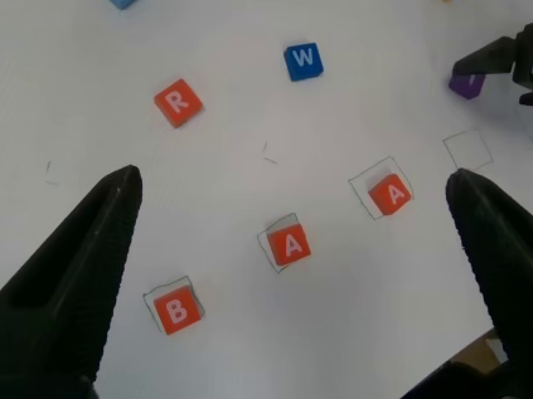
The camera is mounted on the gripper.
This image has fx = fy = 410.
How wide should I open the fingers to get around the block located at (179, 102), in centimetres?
roughly 3.1 cm
